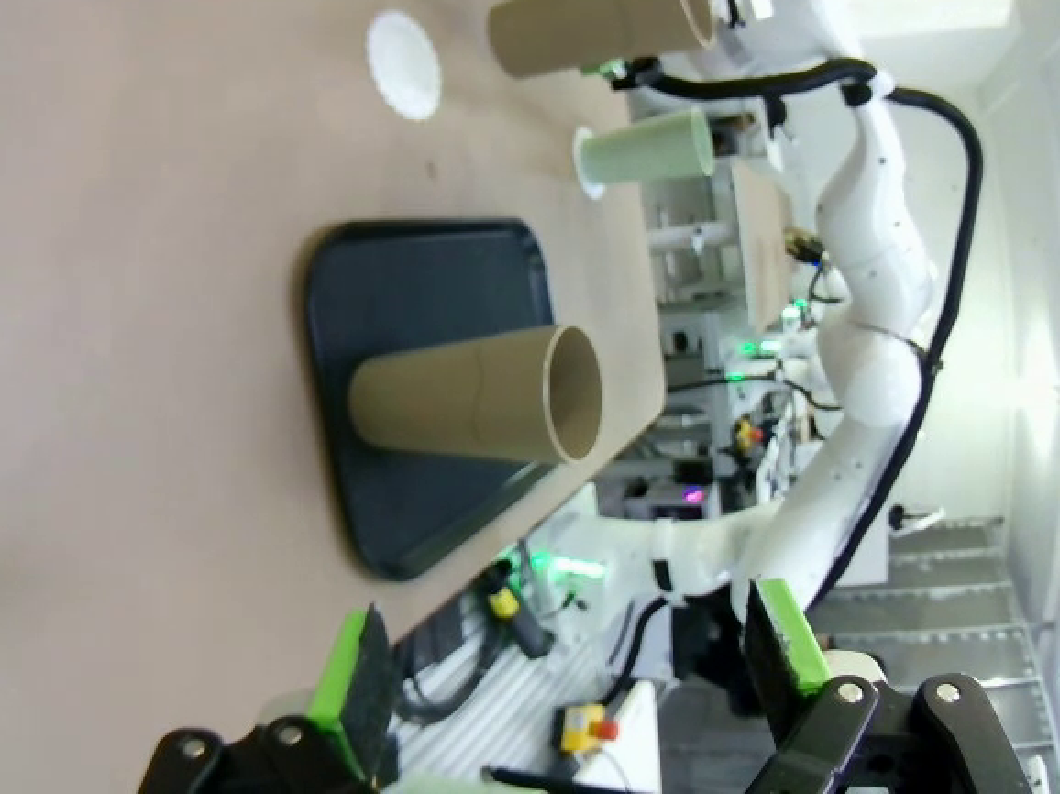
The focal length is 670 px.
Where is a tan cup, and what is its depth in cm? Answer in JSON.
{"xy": [514, 395], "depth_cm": 37.1}
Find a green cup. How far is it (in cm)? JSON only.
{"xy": [661, 147], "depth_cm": 77.1}
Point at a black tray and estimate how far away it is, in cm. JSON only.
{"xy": [387, 285], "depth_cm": 49.4}
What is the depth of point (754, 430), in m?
2.376
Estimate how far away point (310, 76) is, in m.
0.428
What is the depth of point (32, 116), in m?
0.251
